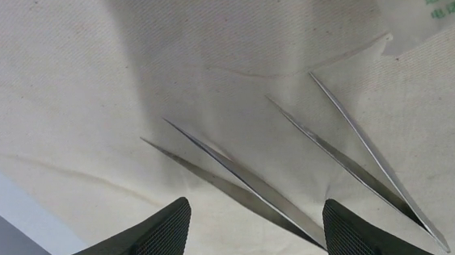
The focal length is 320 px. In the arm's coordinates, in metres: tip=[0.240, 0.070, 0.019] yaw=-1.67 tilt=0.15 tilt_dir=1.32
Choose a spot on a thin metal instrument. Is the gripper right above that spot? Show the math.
Thin metal instrument: at (377, 156)
Where the gripper would land: (257, 193)
Offset right in the picture ≈ 0.048 m
Offset up in the picture ≈ 0.034 m
Picture right, in the arm's axes = (cos(yaw), sin(yaw)) = (cos(-1.67), sin(-1.67)) = (-0.099, -0.995)
Picture up, in the arm's axes = (-sin(yaw), cos(yaw)) = (0.995, -0.099)
Move = offset right × picture right + offset up × picture up = 0.048 × (-0.099, -0.995) + 0.034 × (0.995, -0.099) = (0.029, -0.051) m
New position = tip + move = (0.240, 0.070) + (0.029, -0.051) = (0.269, 0.019) m
Distance to move = √(0.029² + (-0.051)²) = 0.059 m
Lined up (within 0.02 m)? 0.059 ≥ 0.02, so no
